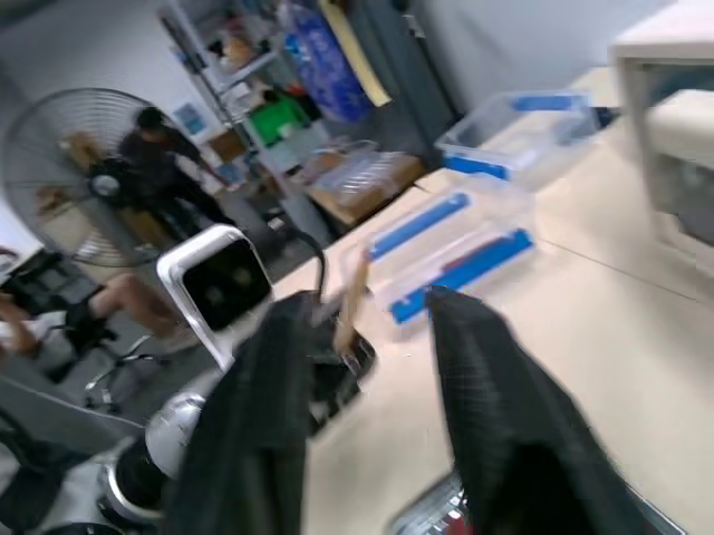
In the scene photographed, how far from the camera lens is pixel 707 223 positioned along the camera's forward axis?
0.273 metres

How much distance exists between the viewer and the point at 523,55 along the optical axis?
0.821m

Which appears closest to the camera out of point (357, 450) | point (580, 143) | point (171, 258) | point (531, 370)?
point (531, 370)

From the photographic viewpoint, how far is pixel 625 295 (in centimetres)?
34.8

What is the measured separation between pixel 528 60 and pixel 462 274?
2.046ft

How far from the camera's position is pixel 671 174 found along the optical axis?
0.278m

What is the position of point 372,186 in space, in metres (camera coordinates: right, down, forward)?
(0.060, -0.217, 1.196)

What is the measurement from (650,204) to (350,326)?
23.5 centimetres

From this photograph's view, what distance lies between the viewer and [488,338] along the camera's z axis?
0.239ft

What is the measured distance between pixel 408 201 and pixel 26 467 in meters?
0.531

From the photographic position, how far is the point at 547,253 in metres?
0.436

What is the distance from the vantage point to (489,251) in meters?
0.395

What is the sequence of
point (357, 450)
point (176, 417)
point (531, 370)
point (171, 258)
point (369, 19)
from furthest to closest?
point (369, 19), point (357, 450), point (176, 417), point (171, 258), point (531, 370)

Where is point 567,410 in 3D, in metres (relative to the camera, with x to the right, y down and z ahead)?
(0.032, 0.021, 0.064)

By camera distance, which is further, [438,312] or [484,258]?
[484,258]

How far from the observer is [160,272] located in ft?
0.728

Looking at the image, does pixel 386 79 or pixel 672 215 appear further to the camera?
pixel 386 79

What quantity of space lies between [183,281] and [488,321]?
17.6cm

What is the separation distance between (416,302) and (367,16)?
844mm

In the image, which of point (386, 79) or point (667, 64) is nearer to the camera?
point (667, 64)

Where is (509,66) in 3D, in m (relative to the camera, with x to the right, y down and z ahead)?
(0.314, -0.395, 0.860)

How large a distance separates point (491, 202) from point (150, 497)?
419 mm

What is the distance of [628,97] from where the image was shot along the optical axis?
26.9 cm
